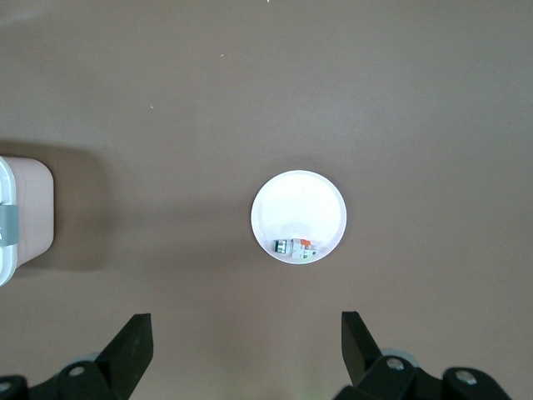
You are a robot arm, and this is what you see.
**Question:** Give me the width of the pink plate, please.
**Answer:** I'd estimate 7.3 inches.

**Question:** What's the depth of the box in this frame?
**Answer:** Roughly 20.8 inches.

